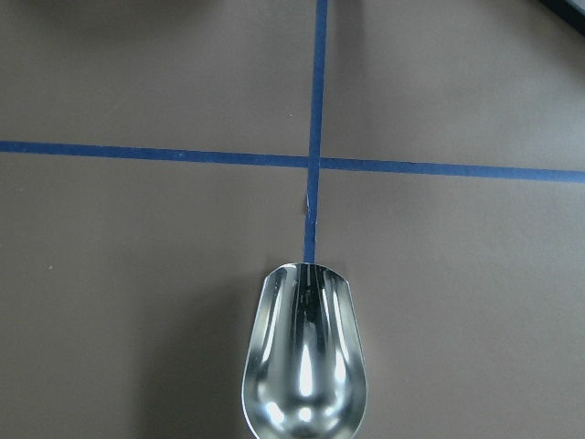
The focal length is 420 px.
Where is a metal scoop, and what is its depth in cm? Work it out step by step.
Position in the image: (303, 386)
Edge pixels: (249, 351), (361, 351)
Span in pixels = 361 - 249 = 112 px
True span ≈ 9.0 cm
Depth = focal length × true span / span in pixels = 420 × 9.0 / 112 = 33.8 cm
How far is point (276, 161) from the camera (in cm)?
37.5
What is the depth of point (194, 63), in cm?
37.9
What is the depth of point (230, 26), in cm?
38.2
